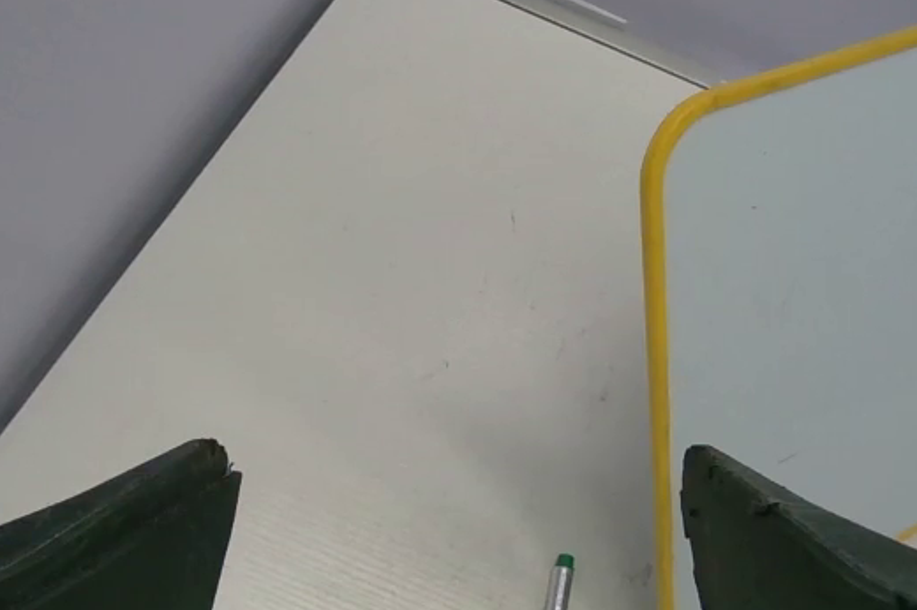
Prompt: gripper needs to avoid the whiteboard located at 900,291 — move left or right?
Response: left

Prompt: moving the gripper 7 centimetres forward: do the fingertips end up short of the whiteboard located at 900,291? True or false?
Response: true

